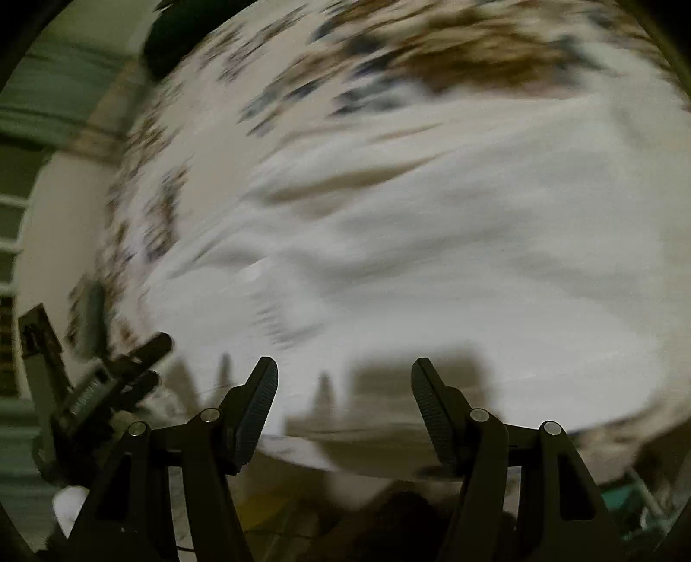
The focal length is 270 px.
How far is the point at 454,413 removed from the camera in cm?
7.6

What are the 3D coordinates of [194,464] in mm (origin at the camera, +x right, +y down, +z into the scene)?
(-39, 44, 50)

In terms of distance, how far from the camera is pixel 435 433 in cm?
8.0

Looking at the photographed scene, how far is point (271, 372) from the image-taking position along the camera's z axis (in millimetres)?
106

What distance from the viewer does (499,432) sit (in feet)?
0.204

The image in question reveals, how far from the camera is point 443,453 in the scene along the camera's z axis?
7.2 cm

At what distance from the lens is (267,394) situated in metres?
0.099

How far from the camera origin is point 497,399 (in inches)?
5.29

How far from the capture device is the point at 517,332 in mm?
134
